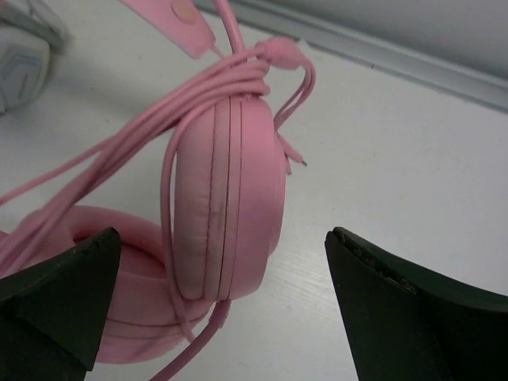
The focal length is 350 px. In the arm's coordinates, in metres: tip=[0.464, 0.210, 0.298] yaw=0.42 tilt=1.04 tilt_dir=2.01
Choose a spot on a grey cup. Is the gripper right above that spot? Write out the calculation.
Grey cup: at (13, 52)
Where the gripper would land: (222, 234)
Gap right in the image ~ -0.262 m
Gap up in the image ~ 0.230 m
Image right, in the arm's axes = (cos(yaw), sin(yaw)) = (cos(0.42), sin(0.42)) = (0.913, 0.408)
Image up, in the arm's axes = (-sin(yaw), cos(yaw)) = (-0.408, 0.913)
Move = gap right * image right + gap up * image up = -0.262 * (0.913, 0.408) + 0.230 * (-0.408, 0.913) = (-0.333, 0.103) m
Goal = tip + move = (0.464, 0.210) + (-0.333, 0.103) = (0.131, 0.313) m
Length of the move = sqrt((-0.333)**2 + 0.103**2) = 0.349 m
Lined up (within 0.02 m)? 0.349 >= 0.02, so no
